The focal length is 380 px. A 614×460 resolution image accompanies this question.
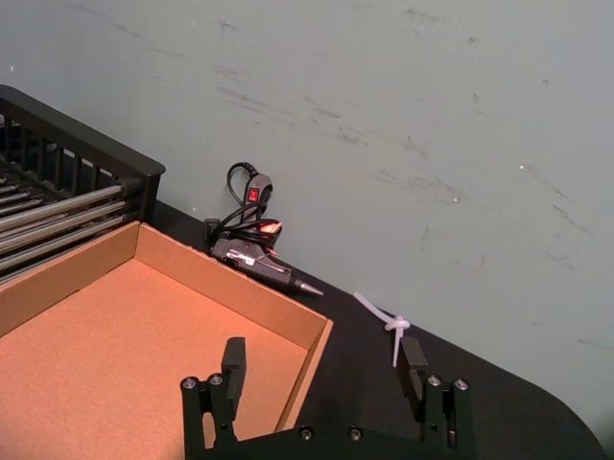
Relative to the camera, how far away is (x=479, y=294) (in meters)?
0.389

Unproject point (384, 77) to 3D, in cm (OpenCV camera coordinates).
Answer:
(6.8, -14.5, 34.3)

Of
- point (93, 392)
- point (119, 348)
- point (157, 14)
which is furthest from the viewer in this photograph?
point (157, 14)

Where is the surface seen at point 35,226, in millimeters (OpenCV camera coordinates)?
(-190, -6, 259)

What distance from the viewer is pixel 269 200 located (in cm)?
42.4

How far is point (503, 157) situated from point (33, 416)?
393 mm

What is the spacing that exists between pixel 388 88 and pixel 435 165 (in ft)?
0.274

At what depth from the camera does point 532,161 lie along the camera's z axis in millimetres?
330

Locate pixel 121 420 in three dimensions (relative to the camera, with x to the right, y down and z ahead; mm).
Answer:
(-115, 113, 229)

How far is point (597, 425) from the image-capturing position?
0.399 metres

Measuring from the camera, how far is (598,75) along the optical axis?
29.5 centimetres

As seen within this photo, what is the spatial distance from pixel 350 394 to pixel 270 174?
23.5 cm

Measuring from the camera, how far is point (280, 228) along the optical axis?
0.410m

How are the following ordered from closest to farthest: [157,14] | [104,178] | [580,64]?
[580,64]
[104,178]
[157,14]

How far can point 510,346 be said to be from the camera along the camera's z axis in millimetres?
399

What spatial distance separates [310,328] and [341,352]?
0.151 feet

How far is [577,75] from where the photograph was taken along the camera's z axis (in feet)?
0.980

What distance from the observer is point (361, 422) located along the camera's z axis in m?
0.291

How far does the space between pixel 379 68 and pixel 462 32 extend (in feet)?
0.240

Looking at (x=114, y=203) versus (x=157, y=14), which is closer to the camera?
(x=114, y=203)

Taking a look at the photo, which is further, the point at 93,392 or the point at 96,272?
the point at 96,272

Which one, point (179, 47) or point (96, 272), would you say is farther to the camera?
point (179, 47)

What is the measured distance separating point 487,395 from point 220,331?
26.7cm
